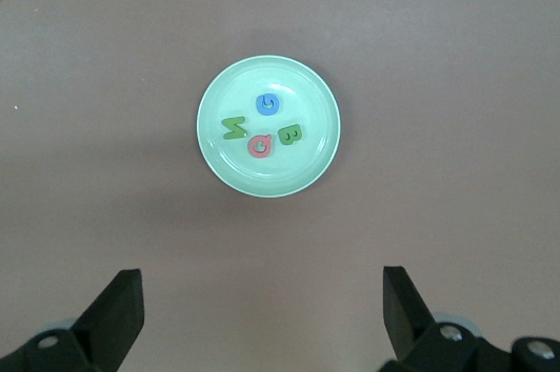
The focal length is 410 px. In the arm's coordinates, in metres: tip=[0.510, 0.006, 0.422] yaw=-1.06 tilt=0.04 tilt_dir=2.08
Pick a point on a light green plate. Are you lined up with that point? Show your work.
Light green plate: at (267, 122)
Spot straight below the gripper: (292, 134)
Error right in the picture ~ -0.035 m
Error up in the picture ~ 0.017 m
Picture right, in the arm's axes = (cos(yaw), sin(yaw)) = (cos(-1.06), sin(-1.06)) = (0.489, -0.872)
Picture up, in the arm's axes = (-sin(yaw), cos(yaw)) = (0.872, 0.489)
Move = error right * picture right + error up * picture up = -0.035 * (0.489, -0.872) + 0.017 * (0.872, 0.489) = (-0.002, 0.039) m
New position = tip + move = (0.510, 0.006) + (-0.002, 0.039) = (0.508, 0.045) m
Length of the move = sqrt((-0.002)**2 + 0.039**2) = 0.039 m
Lined up (within 0.02 m)? 0.039 >= 0.02, so no
